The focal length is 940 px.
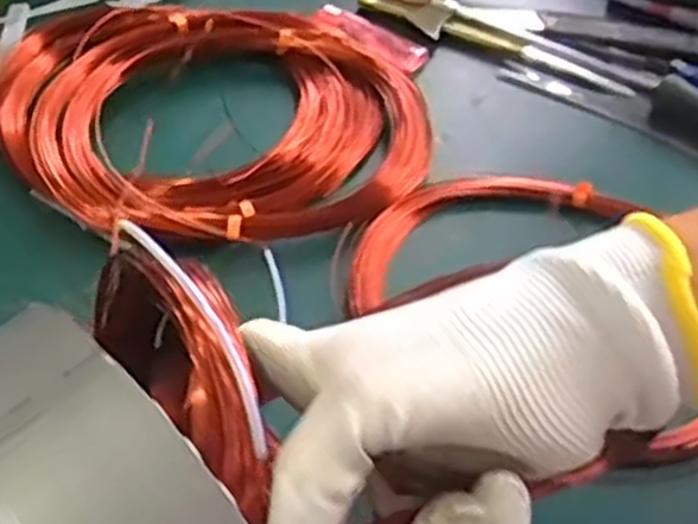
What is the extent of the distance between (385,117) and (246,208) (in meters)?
0.108

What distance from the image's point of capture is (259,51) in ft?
1.966

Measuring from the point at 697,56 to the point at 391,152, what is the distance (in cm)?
20.5

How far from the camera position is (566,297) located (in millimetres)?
266

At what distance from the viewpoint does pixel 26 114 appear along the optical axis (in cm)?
52.8

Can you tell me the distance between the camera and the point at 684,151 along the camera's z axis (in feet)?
1.901

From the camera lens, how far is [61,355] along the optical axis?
0.790ft

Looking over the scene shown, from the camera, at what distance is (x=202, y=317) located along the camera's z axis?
0.272 m

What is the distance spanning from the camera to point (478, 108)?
0.604 metres

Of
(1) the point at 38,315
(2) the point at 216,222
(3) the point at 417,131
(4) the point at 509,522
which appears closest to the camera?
(1) the point at 38,315

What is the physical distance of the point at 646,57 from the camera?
2.000ft

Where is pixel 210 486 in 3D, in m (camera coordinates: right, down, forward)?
(-0.034, 0.055, 0.226)

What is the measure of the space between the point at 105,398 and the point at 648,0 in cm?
52.0

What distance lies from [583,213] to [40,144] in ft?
1.003

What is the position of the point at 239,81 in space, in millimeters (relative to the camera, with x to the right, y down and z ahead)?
(-69, -113, 589)

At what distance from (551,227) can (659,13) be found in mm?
213

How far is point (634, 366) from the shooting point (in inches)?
10.58

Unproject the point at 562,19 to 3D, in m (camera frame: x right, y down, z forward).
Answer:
(0.136, -0.156, 0.626)

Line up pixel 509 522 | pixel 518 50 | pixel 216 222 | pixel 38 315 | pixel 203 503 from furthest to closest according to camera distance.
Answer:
pixel 518 50, pixel 216 222, pixel 509 522, pixel 38 315, pixel 203 503

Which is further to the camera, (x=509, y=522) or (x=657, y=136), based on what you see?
(x=657, y=136)

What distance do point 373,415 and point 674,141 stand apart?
39.5 cm

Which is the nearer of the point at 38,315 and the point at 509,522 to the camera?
the point at 38,315

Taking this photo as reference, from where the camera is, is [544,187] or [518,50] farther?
[518,50]
